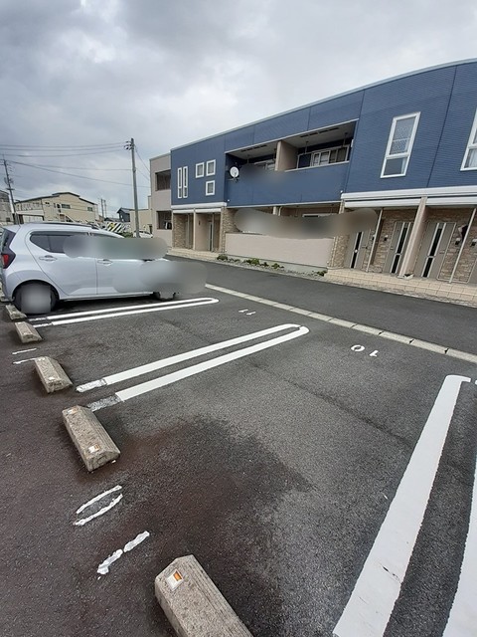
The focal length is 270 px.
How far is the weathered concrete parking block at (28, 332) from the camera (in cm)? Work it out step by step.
Opposite edges: (14, 323), (41, 340)
Physical span ~ 43.8 cm
Span in pixels = sqrt((41 - 14)**2 + (340 - 323)**2) = 32 px
Distance = focal length * physical span / span in pixels = 270 * 43.8 / 32 = 369.6 cm
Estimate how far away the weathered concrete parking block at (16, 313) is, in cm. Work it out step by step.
Opposite edges: (4, 304), (23, 319)
Physical span ~ 39.3 cm
Span in pixels = sqrt((23 - 4)**2 + (319 - 304)**2) = 24 px
Distance = focal length * physical span / span in pixels = 270 * 39.3 / 24 = 442.1 cm
